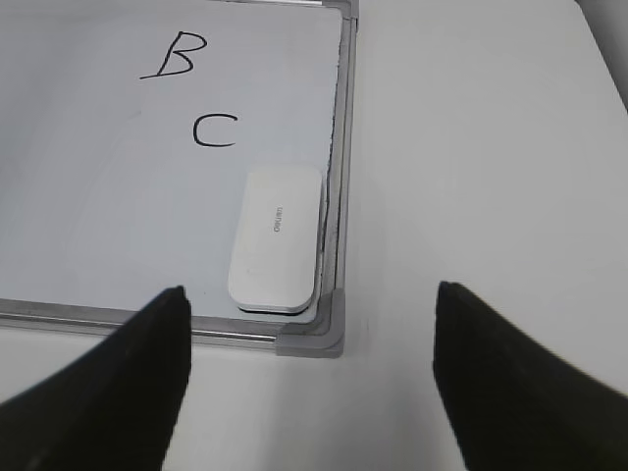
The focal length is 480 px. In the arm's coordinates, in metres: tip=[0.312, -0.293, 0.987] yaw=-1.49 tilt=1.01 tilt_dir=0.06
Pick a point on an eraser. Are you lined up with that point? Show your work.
Eraser: pixel (277, 240)
Going straight down, the gripper lands at: (293, 448)
Gap right in the image ≈ -0.014 m
Gap up in the image ≈ 0.138 m
Image right, in the arm's axes = (cos(yaw), sin(yaw)) = (cos(-1.49), sin(-1.49)) = (0.081, -0.997)
Image up, in the arm's axes = (-sin(yaw), cos(yaw)) = (0.997, 0.081)
Move = gap right · image right + gap up · image up = -0.014 · (0.081, -0.997) + 0.138 · (0.997, 0.081) = (0.136, 0.025) m
Target = tip + move = (0.312, -0.293) + (0.136, 0.025) = (0.448, -0.268) m
Distance to move = √(0.136² + 0.025²) = 0.138 m
Lined up (within 0.02 m)? 0.138 ≥ 0.02, so no
